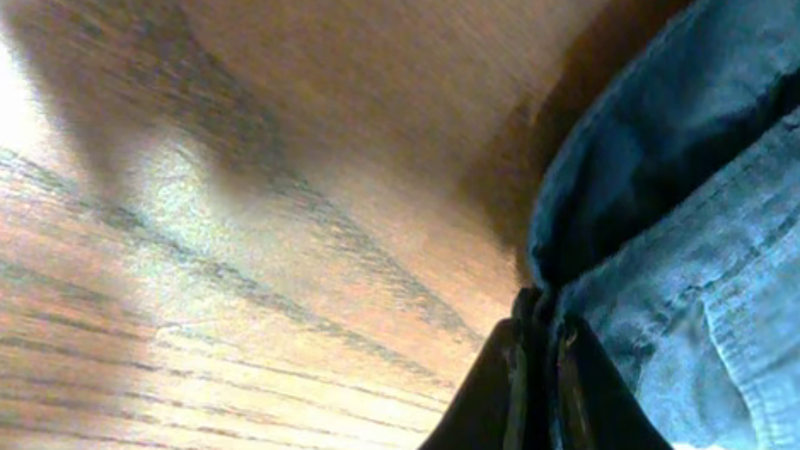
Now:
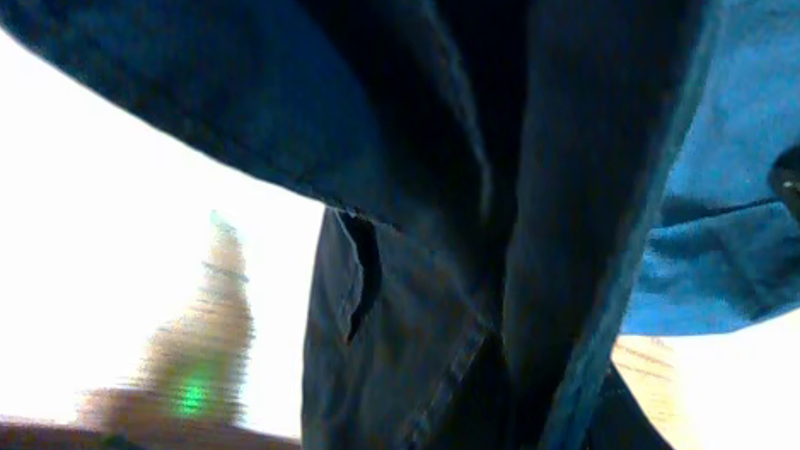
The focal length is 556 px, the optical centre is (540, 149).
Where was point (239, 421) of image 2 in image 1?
out of view
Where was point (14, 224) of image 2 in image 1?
out of view
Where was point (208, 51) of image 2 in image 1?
out of view
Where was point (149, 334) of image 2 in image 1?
out of view
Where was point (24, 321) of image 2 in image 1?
out of view
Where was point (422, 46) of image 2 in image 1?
out of view
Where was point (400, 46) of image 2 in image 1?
out of view
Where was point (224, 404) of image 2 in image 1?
out of view
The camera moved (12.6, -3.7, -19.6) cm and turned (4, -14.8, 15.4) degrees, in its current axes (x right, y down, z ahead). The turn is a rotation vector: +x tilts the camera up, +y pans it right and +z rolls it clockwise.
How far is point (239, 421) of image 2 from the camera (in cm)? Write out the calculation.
Same point in image 1: out of view, so can't triangulate
Depth by eye ≈ 31.6 cm
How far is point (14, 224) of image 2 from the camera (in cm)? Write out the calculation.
Same point in image 1: out of view, so can't triangulate
Depth by eye ≈ 23.5 cm
